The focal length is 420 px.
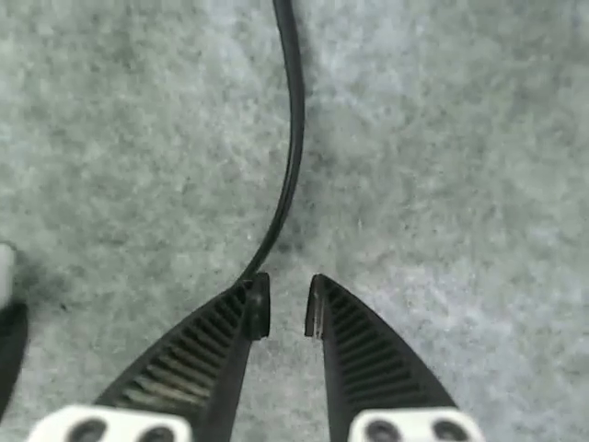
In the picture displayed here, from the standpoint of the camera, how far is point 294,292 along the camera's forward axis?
0.495 ft

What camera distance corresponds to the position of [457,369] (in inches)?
6.14

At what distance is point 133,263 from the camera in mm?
152

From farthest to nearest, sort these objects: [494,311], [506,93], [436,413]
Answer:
[494,311], [506,93], [436,413]

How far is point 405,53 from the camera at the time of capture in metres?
0.123

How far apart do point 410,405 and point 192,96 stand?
0.106m

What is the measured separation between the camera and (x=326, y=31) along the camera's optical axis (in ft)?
0.405

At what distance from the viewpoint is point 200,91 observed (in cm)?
13.2

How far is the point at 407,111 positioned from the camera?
12.8 cm

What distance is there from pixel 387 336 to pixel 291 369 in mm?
70

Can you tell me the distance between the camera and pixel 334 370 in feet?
0.302

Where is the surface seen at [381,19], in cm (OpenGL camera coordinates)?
(2.6, 5.7, -12.1)

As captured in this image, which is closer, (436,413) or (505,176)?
(436,413)

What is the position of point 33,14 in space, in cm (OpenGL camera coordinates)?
(-7.9, 6.2, -12.8)

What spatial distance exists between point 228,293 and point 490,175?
3.49 inches

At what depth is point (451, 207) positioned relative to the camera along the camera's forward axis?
13.7 cm

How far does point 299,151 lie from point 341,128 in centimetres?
1.5

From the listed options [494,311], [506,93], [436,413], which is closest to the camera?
[436,413]

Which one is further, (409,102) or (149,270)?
(149,270)

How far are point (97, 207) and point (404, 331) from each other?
11.8 centimetres

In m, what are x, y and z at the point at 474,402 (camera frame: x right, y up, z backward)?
(0.070, -0.070, -0.159)

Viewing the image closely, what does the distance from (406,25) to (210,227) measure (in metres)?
0.089

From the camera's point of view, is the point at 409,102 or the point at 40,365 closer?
the point at 409,102
